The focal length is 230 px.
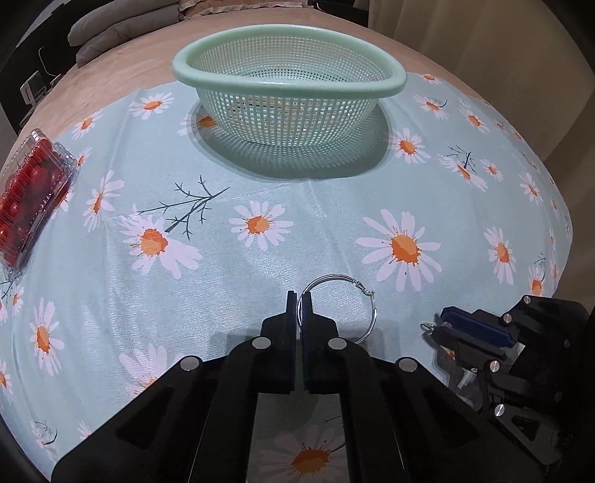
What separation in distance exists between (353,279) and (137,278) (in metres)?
0.141

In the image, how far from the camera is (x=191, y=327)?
116 millimetres

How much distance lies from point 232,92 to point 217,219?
0.275 feet

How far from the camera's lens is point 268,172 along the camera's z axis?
174 mm

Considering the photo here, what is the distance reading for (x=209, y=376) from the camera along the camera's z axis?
2.68 inches

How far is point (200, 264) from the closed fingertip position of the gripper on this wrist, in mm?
63

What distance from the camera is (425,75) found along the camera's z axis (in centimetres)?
32.0

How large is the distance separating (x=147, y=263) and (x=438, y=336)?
0.635ft

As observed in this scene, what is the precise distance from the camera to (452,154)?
21.6cm

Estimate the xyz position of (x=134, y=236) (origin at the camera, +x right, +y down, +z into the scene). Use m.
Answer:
(-0.116, -0.004, 0.134)

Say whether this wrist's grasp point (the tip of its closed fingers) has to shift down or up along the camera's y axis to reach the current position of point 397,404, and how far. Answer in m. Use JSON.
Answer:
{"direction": "down", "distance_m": 0.017}

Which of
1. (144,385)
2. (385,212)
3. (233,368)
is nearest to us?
(233,368)

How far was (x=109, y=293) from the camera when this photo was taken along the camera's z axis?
0.373 feet

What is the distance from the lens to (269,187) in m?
0.167

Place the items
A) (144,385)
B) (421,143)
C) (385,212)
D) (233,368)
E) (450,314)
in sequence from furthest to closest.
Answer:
(421,143)
(385,212)
(450,314)
(144,385)
(233,368)

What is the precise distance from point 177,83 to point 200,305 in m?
0.293

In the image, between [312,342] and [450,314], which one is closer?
[312,342]

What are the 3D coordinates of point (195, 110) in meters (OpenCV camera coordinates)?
(-0.108, -0.140, 0.199)

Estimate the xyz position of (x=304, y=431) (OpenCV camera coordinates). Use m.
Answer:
(0.004, 0.112, 0.101)

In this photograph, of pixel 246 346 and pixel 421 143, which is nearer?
pixel 246 346

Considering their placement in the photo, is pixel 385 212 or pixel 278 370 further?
pixel 385 212

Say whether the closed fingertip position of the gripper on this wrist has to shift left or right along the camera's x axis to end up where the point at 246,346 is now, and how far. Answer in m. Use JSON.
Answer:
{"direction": "left", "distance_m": 0.018}

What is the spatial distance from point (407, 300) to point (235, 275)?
11.2cm

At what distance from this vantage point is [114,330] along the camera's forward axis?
0.104 meters

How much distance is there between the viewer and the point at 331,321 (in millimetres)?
98

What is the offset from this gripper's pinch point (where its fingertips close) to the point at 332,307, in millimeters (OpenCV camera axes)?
(21, 4, 1)

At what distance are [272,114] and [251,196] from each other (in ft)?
0.198
